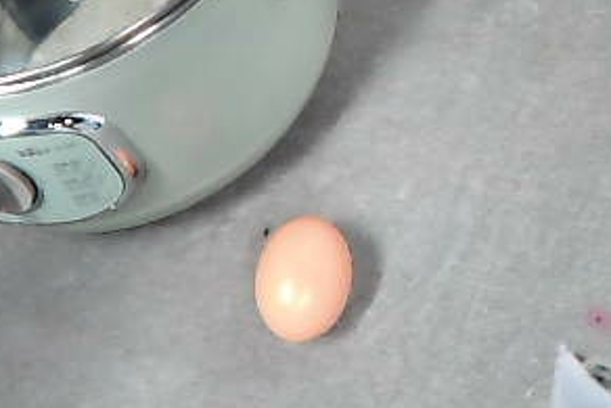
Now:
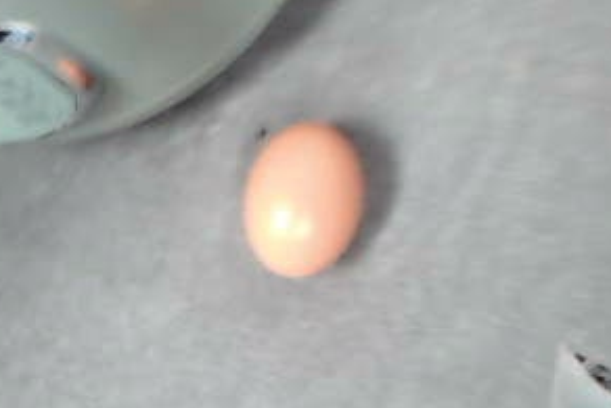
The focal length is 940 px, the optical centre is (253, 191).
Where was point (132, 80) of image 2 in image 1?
[169, 175]
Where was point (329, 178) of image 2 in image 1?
[327, 258]
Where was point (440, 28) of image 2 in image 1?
[414, 152]
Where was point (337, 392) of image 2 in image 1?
out of view
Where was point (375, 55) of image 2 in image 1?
[361, 172]
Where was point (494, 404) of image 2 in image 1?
out of view
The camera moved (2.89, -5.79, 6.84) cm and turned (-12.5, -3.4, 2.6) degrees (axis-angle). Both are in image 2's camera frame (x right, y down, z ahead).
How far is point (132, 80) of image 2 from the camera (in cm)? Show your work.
Same point in image 1: (169, 175)
Lens distortion: small
With the camera's turn undone = (169, 175) rotated by (12.5, 3.4, -2.6) degrees = (218, -31)
Shift in y = -31 - 80 = -111 px
Pixels from centre = -31 - 191 = -222 px
Depth = (focal length · move down - pixels from centre · move ahead) / shift = (940 · (-5.79) - (-222) · 6.84) / (-111) = (-5442.6 - (-1518.48)) / (-111) = -3924.12 / (-111) = 35.4 cm
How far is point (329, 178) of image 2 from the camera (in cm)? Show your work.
Same point in image 1: (327, 258)
Lens distortion: small
With the camera's turn undone = (327, 258) rotated by (12.5, 3.4, -2.6) degrees = (383, 47)
Shift in y = 47 - 178 = -131 px
Pixels from centre = 47 - 191 = -144 px
Depth = (focal length · move down - pixels from centre · move ahead) / shift = (940 · (-5.79) - (-144) · 6.84) / (-131) = (-5442.6 - (-984.96)) / (-131) = -4457.64 / (-131) = 34.0 cm
